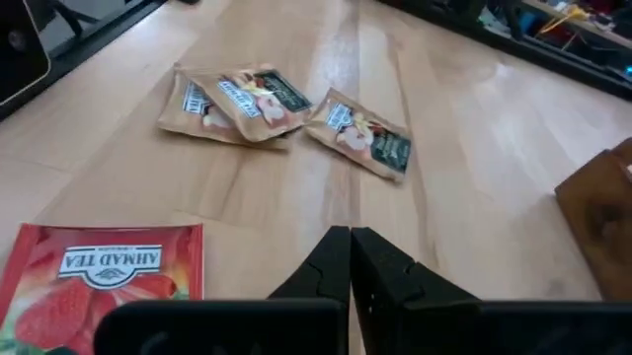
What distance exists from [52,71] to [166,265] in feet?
0.460

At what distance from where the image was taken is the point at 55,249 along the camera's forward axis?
0.117m

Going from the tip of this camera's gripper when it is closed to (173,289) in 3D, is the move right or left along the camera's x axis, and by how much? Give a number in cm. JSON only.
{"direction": "left", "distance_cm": 6.5}

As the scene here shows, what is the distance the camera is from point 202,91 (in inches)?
7.68

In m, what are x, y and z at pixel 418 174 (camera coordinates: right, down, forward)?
(0.072, -0.004, 0.227)

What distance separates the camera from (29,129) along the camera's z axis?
0.500ft

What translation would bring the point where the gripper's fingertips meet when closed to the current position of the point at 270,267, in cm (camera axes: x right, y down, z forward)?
(-3.2, 2.1, 3.5)

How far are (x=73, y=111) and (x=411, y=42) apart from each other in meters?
0.375

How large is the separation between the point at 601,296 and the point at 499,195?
0.084 m

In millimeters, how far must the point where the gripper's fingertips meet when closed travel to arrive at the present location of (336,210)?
70

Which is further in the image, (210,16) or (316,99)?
(210,16)

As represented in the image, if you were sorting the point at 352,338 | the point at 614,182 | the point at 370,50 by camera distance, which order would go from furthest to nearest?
the point at 370,50 > the point at 614,182 > the point at 352,338

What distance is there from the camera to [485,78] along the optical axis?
408 mm

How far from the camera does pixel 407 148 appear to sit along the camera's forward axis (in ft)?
0.800

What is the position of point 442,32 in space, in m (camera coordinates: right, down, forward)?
(0.193, -0.226, 0.488)

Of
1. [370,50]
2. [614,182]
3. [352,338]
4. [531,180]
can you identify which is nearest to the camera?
[352,338]

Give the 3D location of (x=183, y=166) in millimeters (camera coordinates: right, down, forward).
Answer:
(-70, -7, 167)

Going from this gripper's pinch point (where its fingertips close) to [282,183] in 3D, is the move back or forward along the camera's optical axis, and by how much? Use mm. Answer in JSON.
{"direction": "forward", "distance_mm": 71}

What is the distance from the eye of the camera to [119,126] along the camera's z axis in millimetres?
171

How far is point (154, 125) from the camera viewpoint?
18.0cm

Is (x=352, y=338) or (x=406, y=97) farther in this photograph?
(x=406, y=97)

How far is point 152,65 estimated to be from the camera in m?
0.215

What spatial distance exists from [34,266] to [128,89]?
0.119 m

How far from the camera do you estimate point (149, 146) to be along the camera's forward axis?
16.9cm

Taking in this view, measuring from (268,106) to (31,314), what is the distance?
0.152 metres

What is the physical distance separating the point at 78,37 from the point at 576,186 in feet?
1.203

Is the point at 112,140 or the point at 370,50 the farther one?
the point at 370,50
